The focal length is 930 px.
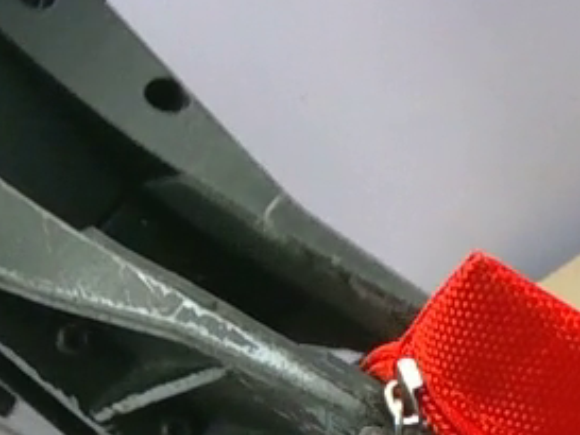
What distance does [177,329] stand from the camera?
0.531 feet

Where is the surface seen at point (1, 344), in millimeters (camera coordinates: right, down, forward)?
(-57, 26, 189)

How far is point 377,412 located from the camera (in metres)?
0.14

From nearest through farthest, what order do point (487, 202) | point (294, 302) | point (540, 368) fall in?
1. point (540, 368)
2. point (294, 302)
3. point (487, 202)

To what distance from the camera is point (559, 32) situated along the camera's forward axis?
63.1 centimetres

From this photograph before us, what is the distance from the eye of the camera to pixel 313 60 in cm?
63.7

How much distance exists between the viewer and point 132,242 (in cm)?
20.1

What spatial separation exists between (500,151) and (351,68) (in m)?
0.13

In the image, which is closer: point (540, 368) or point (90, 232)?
point (540, 368)

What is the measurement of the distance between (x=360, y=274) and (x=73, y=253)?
51mm

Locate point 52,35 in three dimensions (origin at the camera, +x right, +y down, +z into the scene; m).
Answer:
(-0.045, -0.034, 0.192)

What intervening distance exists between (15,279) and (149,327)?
2.6cm

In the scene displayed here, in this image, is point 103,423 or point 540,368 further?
point 103,423

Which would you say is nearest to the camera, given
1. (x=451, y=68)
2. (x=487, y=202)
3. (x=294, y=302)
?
(x=294, y=302)

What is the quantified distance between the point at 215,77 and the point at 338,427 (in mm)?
510

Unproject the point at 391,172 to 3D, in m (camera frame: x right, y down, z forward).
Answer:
(0.076, -0.032, 0.685)

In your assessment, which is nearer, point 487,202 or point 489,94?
point 489,94

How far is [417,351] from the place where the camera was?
0.449 feet

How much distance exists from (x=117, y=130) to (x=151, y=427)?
0.206 feet

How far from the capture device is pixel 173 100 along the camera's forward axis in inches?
7.65

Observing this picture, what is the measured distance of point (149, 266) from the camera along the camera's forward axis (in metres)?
0.17

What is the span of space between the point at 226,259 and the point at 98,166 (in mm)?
33

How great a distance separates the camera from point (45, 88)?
19.3 cm
